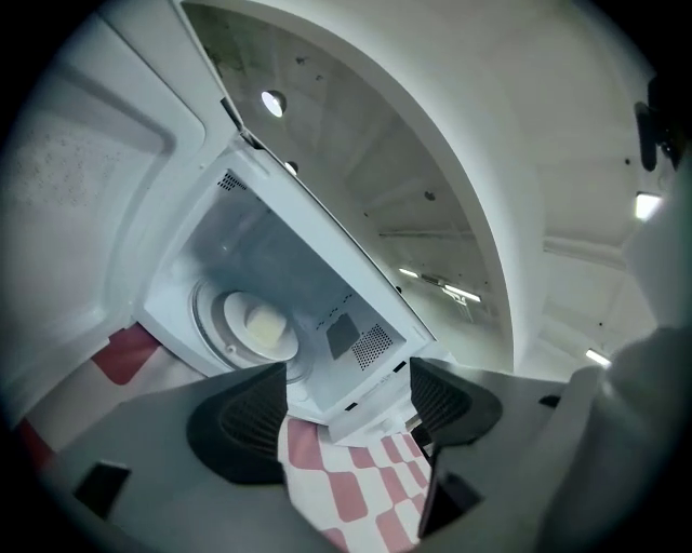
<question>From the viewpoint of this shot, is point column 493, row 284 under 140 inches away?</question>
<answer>yes</answer>
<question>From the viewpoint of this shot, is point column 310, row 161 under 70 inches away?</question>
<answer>no</answer>
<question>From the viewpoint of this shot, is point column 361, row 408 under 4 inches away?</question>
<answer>no</answer>
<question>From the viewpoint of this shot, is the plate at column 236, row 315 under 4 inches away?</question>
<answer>no</answer>
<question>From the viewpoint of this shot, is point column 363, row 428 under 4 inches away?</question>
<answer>no</answer>
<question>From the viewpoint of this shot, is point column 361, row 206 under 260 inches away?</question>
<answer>yes</answer>
